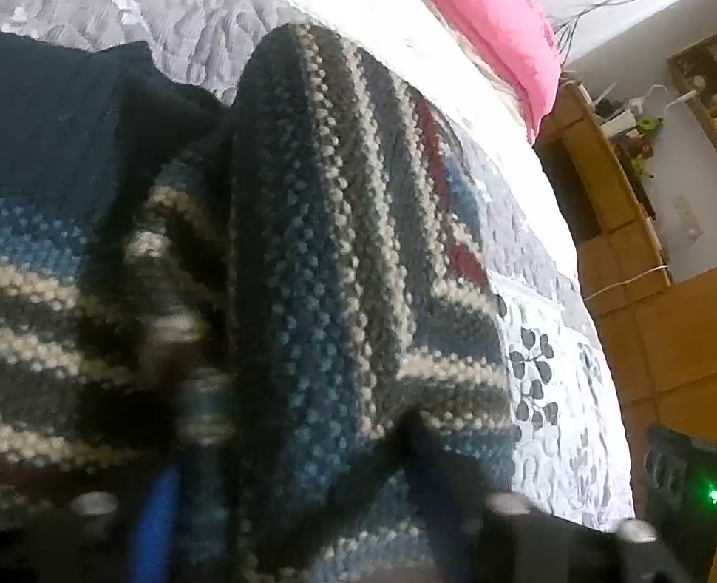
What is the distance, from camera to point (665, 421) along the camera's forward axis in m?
1.339

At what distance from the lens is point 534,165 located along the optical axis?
0.787 m

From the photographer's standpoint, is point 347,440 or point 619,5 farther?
point 619,5

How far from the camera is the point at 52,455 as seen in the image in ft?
0.291

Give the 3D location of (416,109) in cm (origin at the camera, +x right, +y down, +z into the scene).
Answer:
(2.3, -6.8, 16.1)

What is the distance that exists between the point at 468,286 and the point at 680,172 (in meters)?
2.520

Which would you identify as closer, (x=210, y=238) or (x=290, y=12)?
(x=210, y=238)

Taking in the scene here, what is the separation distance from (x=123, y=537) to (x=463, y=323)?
0.369 feet

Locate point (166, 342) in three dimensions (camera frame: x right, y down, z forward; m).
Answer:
(-0.050, 0.013, 0.110)

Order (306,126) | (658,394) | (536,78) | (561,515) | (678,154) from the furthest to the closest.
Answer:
(678,154), (658,394), (536,78), (561,515), (306,126)

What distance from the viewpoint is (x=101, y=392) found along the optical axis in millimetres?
104

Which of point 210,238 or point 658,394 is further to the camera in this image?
point 658,394

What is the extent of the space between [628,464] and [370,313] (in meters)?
0.681

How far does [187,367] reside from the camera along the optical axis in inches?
4.29

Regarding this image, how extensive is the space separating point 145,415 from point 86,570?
2.45 inches

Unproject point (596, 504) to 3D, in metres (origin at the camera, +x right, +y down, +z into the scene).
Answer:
(0.281, 0.238, 0.428)

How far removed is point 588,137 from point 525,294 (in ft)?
5.937

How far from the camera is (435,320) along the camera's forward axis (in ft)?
0.434

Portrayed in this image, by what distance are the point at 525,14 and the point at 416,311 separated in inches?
33.93

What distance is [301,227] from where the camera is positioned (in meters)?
0.116

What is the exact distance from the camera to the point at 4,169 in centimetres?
9.7

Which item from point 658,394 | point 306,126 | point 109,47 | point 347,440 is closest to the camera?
point 347,440

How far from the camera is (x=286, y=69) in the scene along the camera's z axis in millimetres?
135
